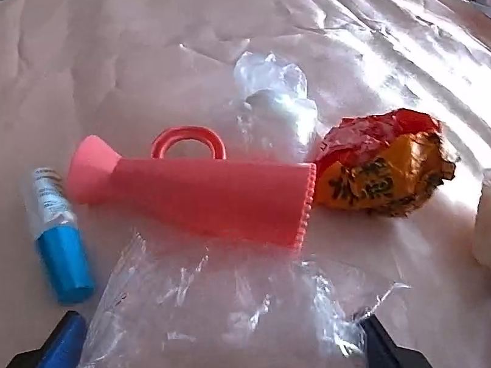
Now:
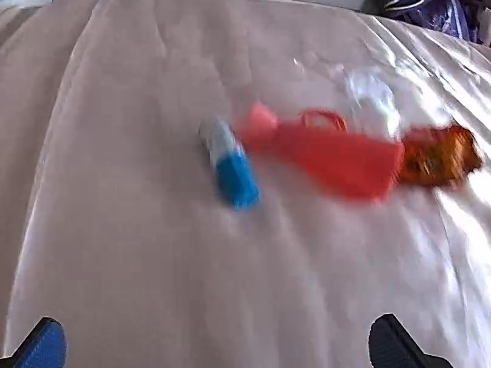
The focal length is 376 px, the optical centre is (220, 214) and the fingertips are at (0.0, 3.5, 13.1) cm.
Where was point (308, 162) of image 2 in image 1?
[171, 216]
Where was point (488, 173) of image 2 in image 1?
[462, 165]
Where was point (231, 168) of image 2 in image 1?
[47, 251]
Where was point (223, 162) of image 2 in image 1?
[38, 241]
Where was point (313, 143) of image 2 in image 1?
[173, 185]
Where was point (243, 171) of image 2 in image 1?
[62, 252]
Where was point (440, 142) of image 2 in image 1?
[382, 143]
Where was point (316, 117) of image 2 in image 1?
[178, 140]
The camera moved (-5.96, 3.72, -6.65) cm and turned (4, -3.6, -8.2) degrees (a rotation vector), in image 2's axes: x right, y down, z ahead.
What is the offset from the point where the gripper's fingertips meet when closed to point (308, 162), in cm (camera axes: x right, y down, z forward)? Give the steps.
Match in image 1: (171, 216)
Lens distortion: small
With the camera's turn undone = (171, 216) rotated by (-4, 3.6, 8.2) degrees = (193, 237)
Shift in x = 193 - 308 = -115 px
Pixels from centre = 193 - 220 = -27 px
Depth = (focal length * move right - pixels from centre * move ahead) / shift = (376 * (-5.96) - (-27) * (-6.65)) / (-115) = (-2240.96 - 179.55) / (-115) = -2420.51 / (-115) = 21.0 cm
Right of the camera ≈ 5.1 cm
Down from the camera ≈ -3.0 cm
From the fingertips = (right, down, depth) - fingertips = (5.1, -3.0, 21.0) - (0.0, 3.5, 13.1) = (5.1, -6.5, 7.9) cm
If I closed now, would that point be between the fingertips? no
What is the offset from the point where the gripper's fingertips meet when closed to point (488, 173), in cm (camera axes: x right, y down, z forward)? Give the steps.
Match in image 1: (462, 165)
Lens distortion: too large to triangulate
Depth ≈ 23.9 cm
Right of the camera ≈ 21.1 cm
Down from the camera ≈ -3.3 cm
From the fingertips = (right, down, depth) - fingertips = (21.1, -3.3, 23.9) - (0.0, 3.5, 13.1) = (21.1, -6.8, 10.8) cm
If I closed now, would that point be between the fingertips? no
